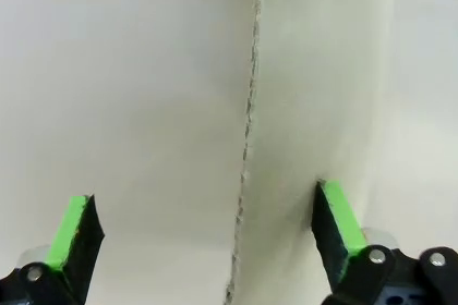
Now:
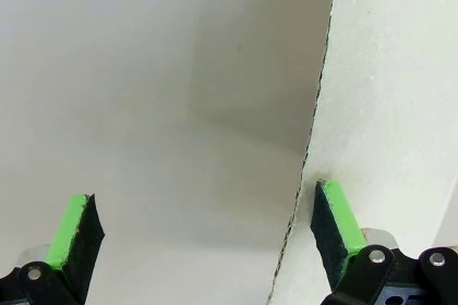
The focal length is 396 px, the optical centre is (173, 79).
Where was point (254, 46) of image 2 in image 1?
[229, 55]
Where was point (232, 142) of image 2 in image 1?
[215, 145]
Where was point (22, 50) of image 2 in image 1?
[35, 67]
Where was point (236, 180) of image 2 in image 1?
[221, 181]
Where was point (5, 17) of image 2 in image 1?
[21, 40]
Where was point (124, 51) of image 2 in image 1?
[116, 65]
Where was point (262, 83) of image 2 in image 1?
[239, 89]
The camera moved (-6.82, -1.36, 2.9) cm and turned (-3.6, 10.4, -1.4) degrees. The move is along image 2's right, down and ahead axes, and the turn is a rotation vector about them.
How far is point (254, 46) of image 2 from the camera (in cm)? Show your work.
Match in image 1: (229, 55)
Lens distortion: small
Without the rotation = (229, 55) rotated by (3.6, -10.4, 1.4) degrees = (158, 31)
Shift in x = 158 − 254 = -96 px
Pixels from centre = 158 − 173 = -15 px
Depth = (focal length × move right − pixels from centre × move ahead) / shift = (396 × (-6.82) − (-15) × 2.9) / (-96) = (-2700.72 − (-43.5)) / (-96) = -2657.22 / (-96) = 27.7 cm
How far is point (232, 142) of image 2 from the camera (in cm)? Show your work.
Match in image 1: (215, 145)
Lens distortion: small
Without the rotation = (215, 145) rotated by (3.6, -10.4, 1.4) degrees = (142, 120)
Shift in x = 142 − 232 = -90 px
Pixels from centre = 142 − 173 = -31 px
Depth = (focal length × move right − pixels from centre × move ahead) / shift = (396 × (-6.82) − (-31) × 2.9) / (-90) = (-2700.72 − (-89.9)) / (-90) = -2610.82 / (-90) = 29.0 cm
